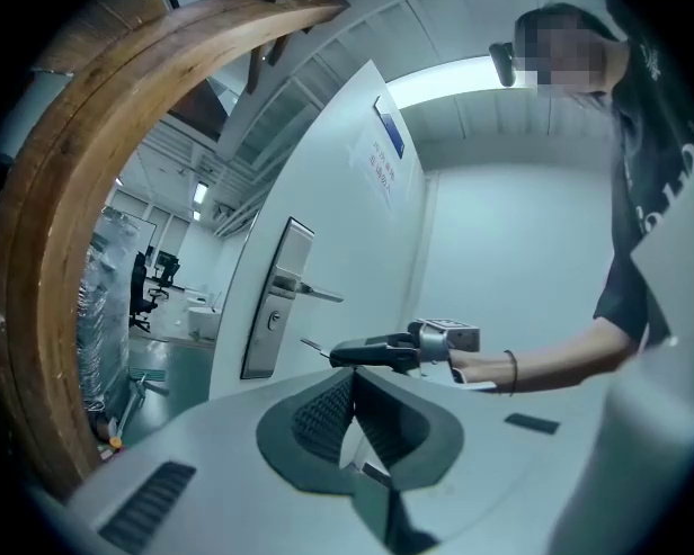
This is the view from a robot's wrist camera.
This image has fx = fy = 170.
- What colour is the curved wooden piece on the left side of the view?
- The curved wooden piece is brown.
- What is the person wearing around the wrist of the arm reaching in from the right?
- a thin dark bracelet
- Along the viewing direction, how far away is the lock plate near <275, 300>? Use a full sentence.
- Judging by eye, the lock plate near <275, 300> is 32.5 centimetres from the camera.
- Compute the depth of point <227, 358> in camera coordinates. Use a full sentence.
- The photo places point <227, 358> at a depth of 25.7 centimetres.
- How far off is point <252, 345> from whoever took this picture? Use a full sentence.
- The depth of point <252, 345> is 29.3 centimetres.
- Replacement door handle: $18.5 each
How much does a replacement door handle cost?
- $18.5 each
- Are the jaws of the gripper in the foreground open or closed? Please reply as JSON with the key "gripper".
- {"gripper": "closed"}
